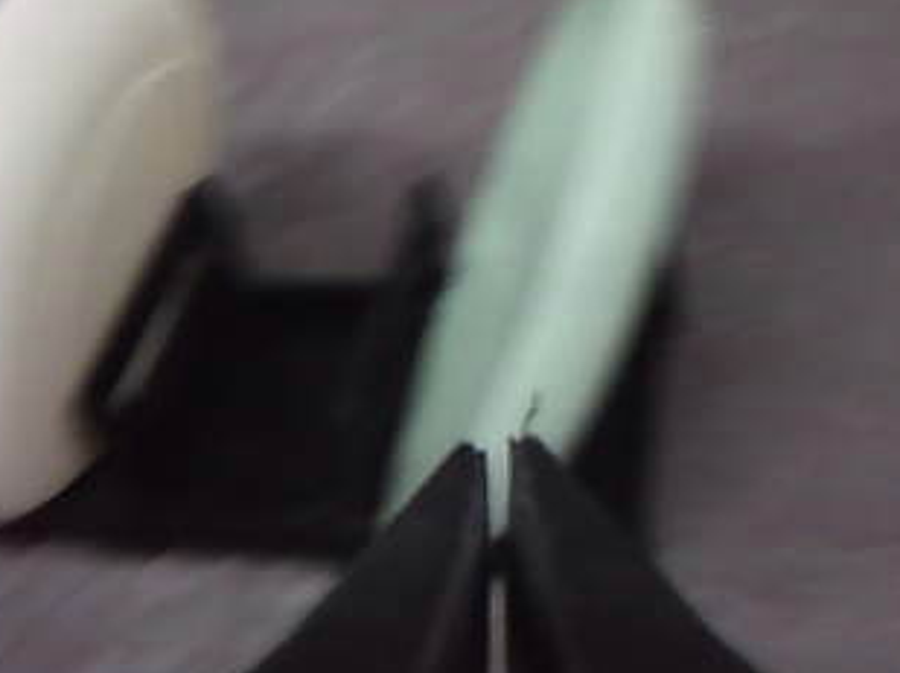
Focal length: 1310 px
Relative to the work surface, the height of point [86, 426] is 6 cm.
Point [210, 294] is 3 cm above the work surface.
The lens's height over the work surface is 36 cm.
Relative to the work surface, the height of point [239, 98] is 0 cm.
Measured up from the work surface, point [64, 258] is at 12 cm.
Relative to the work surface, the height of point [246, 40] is 0 cm.
